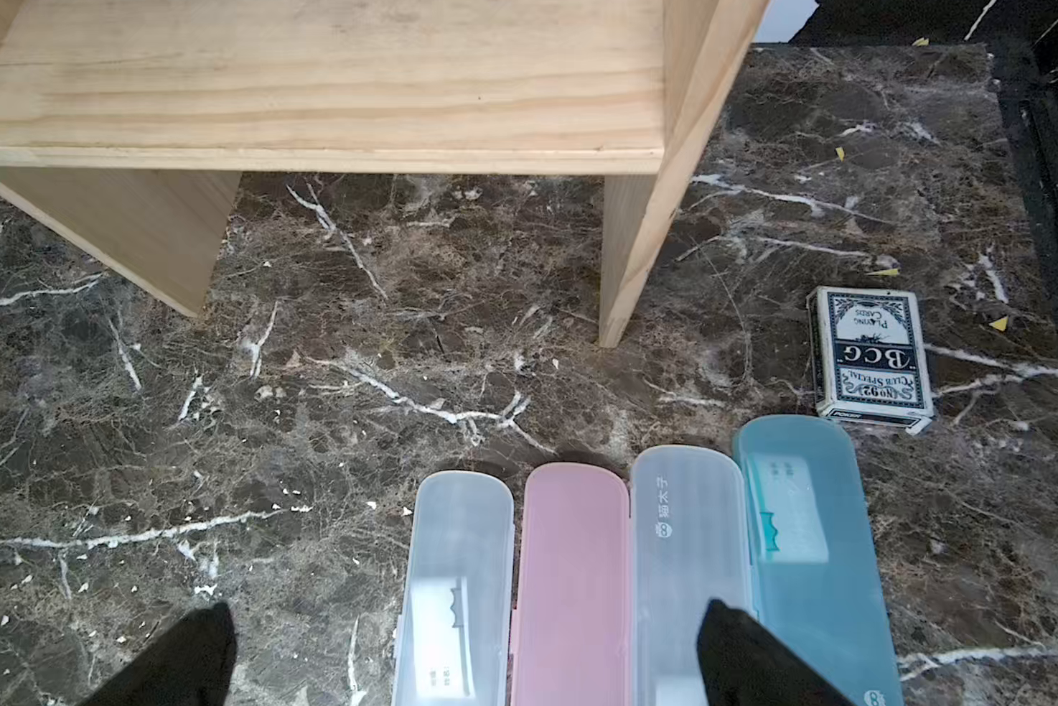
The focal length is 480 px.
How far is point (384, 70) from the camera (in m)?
0.243
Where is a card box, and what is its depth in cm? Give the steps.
Pixel: (871, 357)
Edges: (873, 290), (876, 423)
Size in the image = sqrt((876 - 873)^2 + (423 - 290)^2) = 133 px
Physical size ≈ 9.4 cm
Distance = focal length * physical size / size in the image = 480 * 9.4 / 133 = 33.9 cm
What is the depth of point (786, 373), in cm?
37.4
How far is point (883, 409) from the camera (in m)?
0.339
